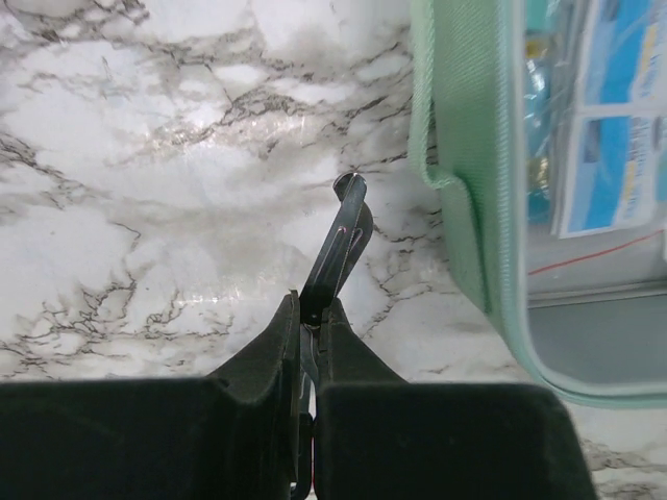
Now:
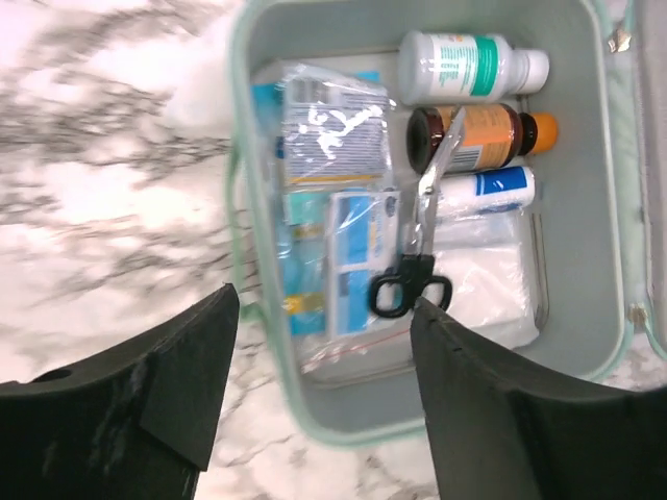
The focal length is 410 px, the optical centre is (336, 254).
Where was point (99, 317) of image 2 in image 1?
[204, 182]
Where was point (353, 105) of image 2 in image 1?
out of view
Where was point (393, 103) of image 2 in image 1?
out of view
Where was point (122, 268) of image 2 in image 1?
[234, 112]
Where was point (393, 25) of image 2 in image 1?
out of view
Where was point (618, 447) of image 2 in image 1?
on the gripper
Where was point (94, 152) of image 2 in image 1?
out of view
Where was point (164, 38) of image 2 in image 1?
out of view
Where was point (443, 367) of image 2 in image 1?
on the gripper
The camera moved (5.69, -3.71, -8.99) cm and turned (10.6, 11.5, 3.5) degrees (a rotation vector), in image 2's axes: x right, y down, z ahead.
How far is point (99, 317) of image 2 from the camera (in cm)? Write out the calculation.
Match in image 1: (204, 182)
Lens distortion: small
Corrected for the turn = (204, 182) rotated by (-10.6, -11.5, -3.5) degrees = (106, 267)
Parallax in y = 267 - 317 = -50 px
Pixels from centre = 267 - 254 = 13 px
Depth = (focal length × move down - pixels from centre × move ahead) / parallax = (410 × (-3.71) - 13 × (-8.99)) / (-50) = (-1521.1 - (-116.87)) / (-50) = -1404.23 / (-50) = 28.1 cm
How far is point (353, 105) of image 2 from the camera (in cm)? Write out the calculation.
Match in image 1: out of view, so can't triangulate
Depth by eye ≈ 26.2 cm
